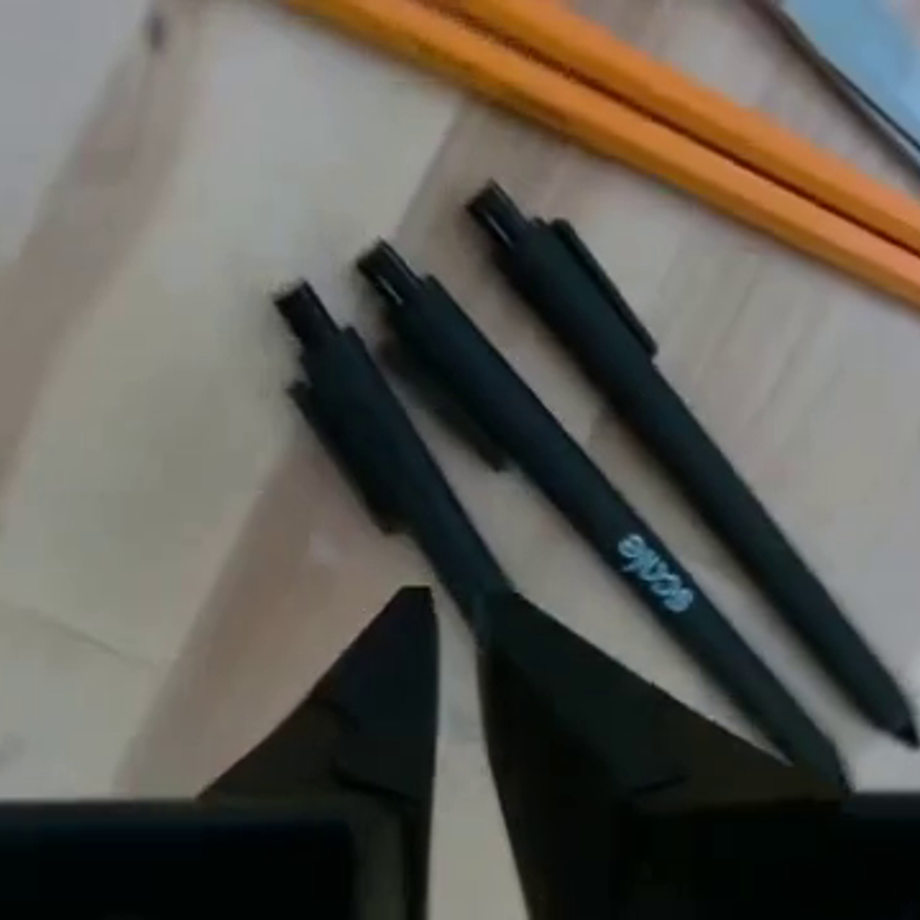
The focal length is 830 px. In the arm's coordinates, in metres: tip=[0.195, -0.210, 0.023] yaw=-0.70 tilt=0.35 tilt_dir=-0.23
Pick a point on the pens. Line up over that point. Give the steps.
Pens: pixel (573, 448)
Spot straight below the gripper: (372, 546)
Offset right in the picture: about 0.035 m
Offset up in the picture: about 0.016 m
Picture right, in the arm's axes = (cos(yaw), sin(yaw)) = (cos(-0.70), sin(-0.70)) = (0.765, -0.644)
Picture up, in the arm's axes = (-sin(yaw), cos(yaw)) = (0.644, 0.765)
Move = offset right * picture right + offset up * picture up = 0.035 * (0.765, -0.644) + 0.016 * (0.644, 0.765) = (0.037, -0.010) m
New position = tip + move = (0.195, -0.210) + (0.037, -0.010) = (0.232, -0.220) m
Distance to move = sqrt(0.037^2 + (-0.010)^2) = 0.038 m
Lined up before the move (within 0.02 m)? 0.038 >= 0.02, so no
